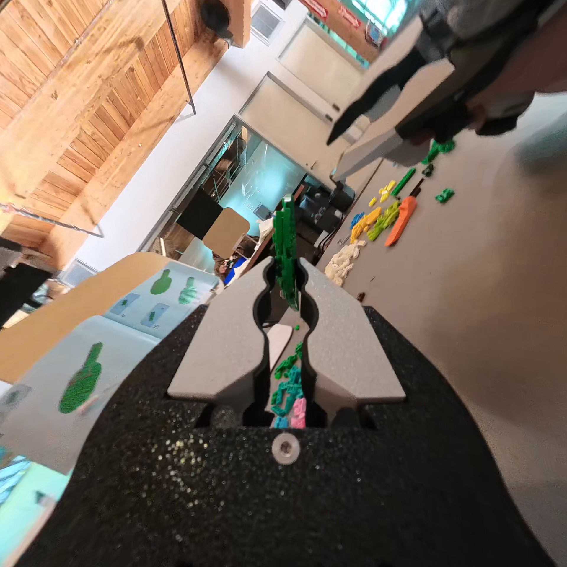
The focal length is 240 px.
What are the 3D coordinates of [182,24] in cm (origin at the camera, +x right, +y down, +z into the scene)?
(-140.1, -359.5, 329.6)

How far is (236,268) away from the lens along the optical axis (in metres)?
2.112

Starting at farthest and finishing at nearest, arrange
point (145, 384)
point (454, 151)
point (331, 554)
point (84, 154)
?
1. point (84, 154)
2. point (454, 151)
3. point (145, 384)
4. point (331, 554)

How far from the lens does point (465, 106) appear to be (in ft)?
0.545

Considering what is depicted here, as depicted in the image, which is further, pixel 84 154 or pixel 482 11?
pixel 84 154

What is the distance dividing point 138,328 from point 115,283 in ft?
0.430

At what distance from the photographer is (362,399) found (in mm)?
63

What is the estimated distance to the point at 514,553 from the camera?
0.040 m

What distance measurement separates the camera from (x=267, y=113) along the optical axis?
13.291ft

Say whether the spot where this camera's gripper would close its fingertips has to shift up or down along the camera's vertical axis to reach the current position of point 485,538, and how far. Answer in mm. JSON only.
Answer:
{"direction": "down", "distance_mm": 57}

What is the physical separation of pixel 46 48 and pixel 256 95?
271.9cm

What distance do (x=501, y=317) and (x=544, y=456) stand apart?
0.066 meters

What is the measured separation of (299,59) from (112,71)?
10.370 feet

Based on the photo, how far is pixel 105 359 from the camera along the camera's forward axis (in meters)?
0.345

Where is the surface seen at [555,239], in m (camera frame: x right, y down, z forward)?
(0.149, -0.024, 0.131)

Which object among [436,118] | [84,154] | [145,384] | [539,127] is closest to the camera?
[145,384]

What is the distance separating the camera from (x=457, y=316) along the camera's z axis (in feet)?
0.511

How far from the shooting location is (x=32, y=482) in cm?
333.0

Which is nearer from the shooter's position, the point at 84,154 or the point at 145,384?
the point at 145,384

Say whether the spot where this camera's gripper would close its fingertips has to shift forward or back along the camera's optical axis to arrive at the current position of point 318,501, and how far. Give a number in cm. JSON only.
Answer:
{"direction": "back", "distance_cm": 10.9}

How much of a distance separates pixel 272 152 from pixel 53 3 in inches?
109.47

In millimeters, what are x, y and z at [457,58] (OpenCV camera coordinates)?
(105, -135, 143)

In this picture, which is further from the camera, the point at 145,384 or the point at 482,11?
the point at 482,11

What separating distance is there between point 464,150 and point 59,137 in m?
3.437

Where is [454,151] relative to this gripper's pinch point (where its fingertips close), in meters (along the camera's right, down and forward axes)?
(0.212, -0.149, 0.144)

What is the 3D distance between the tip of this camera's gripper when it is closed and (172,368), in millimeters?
97

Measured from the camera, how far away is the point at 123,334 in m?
0.382
